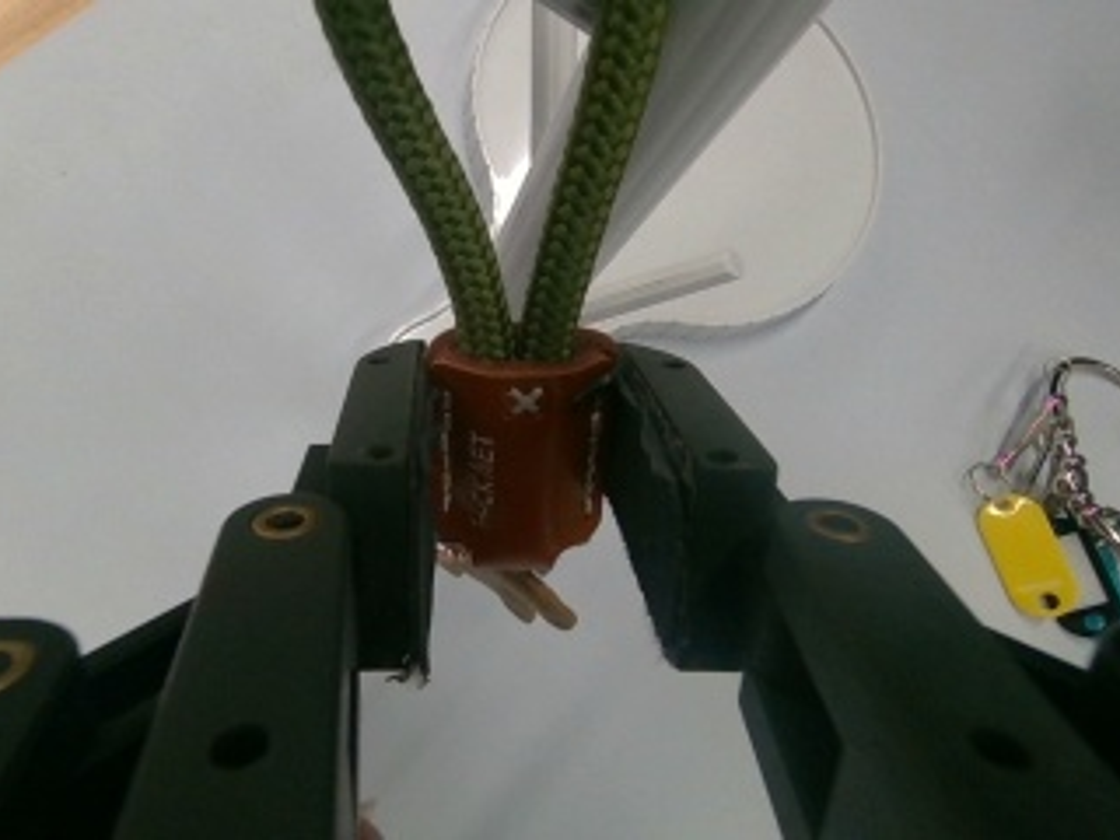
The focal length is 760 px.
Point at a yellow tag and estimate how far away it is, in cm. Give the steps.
Position in the image: (1020, 540)
Edge pixels: (998, 497), (1056, 613)
Apparent span = sqrt((1056 - 998)^2 + (613 - 497)^2) = 130 px
Actual span: about 4.9 cm
Distance = focal length * actual span / apparent span = 760 * 4.9 / 130 = 28.6 cm
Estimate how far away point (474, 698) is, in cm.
24.6
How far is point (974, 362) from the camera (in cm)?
30.9
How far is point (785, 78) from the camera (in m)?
0.305
